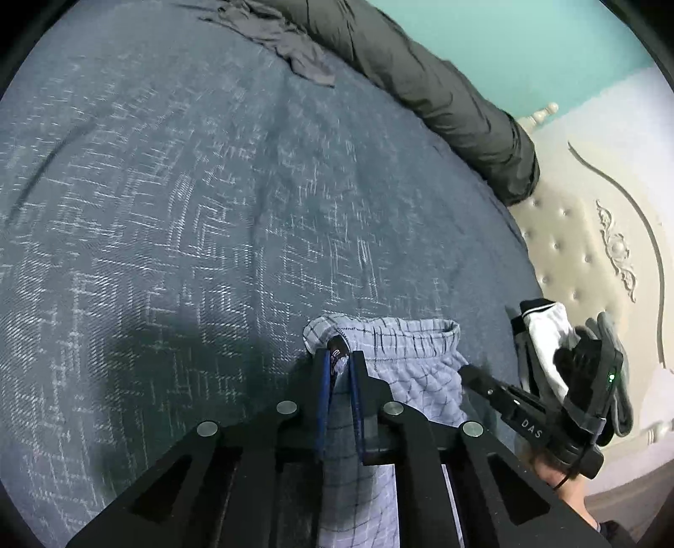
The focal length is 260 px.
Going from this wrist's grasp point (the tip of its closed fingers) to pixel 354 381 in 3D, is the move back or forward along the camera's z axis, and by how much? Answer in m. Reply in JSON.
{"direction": "back", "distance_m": 0.037}

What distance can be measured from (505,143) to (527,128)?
40.7cm

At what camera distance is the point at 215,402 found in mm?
97

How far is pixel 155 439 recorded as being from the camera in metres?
0.073

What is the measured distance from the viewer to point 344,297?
17.4 centimetres

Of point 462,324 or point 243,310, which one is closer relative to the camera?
point 243,310

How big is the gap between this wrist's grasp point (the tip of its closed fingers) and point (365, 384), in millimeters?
41

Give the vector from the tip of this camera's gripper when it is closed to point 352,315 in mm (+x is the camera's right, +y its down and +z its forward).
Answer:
(9, -17, 43)

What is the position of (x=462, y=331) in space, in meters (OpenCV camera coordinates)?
(0.143, 0.050, 0.278)

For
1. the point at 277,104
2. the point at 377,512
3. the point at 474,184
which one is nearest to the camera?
the point at 377,512

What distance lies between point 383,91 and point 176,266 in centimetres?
64.6

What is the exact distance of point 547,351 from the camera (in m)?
0.359

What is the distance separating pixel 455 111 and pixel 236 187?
0.727 m

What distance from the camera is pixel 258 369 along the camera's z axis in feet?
0.386

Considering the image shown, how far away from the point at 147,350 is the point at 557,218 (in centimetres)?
110.9

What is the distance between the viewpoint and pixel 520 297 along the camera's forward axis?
0.562 metres

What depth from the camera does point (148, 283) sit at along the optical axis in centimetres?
9.5

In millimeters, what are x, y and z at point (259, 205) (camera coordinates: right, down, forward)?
(-50, -52, 155)

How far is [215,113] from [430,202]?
320 millimetres

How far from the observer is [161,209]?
109 millimetres

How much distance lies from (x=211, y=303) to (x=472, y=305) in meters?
0.324

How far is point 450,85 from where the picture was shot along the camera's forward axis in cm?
54.1

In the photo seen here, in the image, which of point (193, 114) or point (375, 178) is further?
point (375, 178)

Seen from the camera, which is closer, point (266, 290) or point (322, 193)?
point (266, 290)

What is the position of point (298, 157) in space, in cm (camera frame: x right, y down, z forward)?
(-3.4, -11.1, 20.3)

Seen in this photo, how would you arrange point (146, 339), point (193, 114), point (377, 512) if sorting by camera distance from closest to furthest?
point (146, 339) → point (377, 512) → point (193, 114)

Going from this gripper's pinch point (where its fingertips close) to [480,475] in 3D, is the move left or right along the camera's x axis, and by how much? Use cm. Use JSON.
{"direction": "right", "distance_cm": 3.5}
